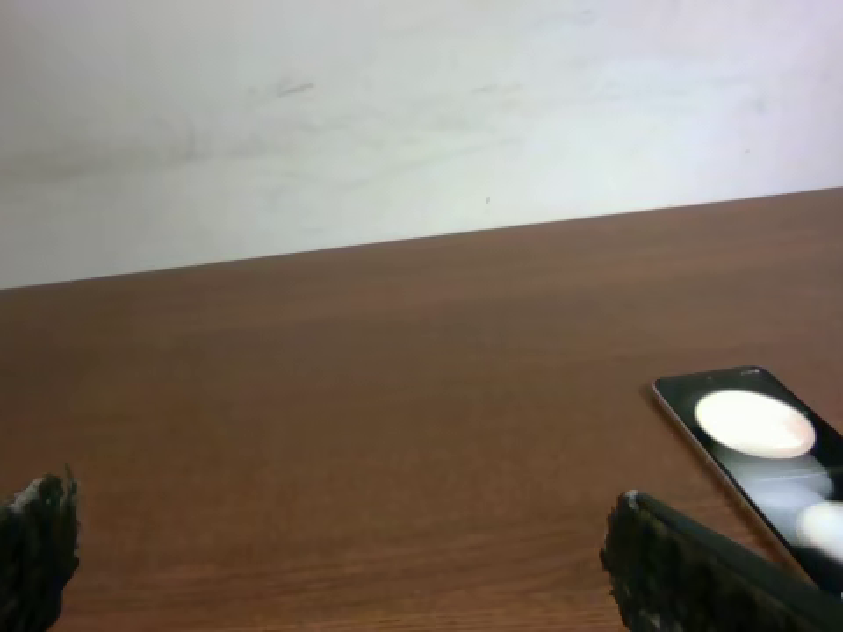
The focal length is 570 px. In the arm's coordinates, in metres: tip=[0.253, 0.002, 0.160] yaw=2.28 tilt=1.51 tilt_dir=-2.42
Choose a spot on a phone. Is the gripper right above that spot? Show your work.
Phone: pixel (829, 502)
Where the gripper would land: below the picture
Error right in the picture ≈ 0.212 m
Error up in the picture ≈ 0.130 m
Picture right, in the arm's axes = (cos(yaw), sin(yaw)) = (cos(2.28), sin(2.28)) = (-0.651, 0.759)
Picture up, in the arm's axes = (-sin(yaw), cos(yaw)) = (-0.759, -0.651)
Move = error right × picture right + error up × picture up = 0.212 × (-0.651, 0.759) + 0.130 × (-0.759, -0.651) = (-0.237, 0.076) m
New position = tip + move = (0.253, 0.002) + (-0.237, 0.076) = (0.016, 0.078) m
Distance to move = √((-0.237)² + 0.076²) = 0.249 m
Lined up (within 0.02 m)? 0.249 ≥ 0.02, so no
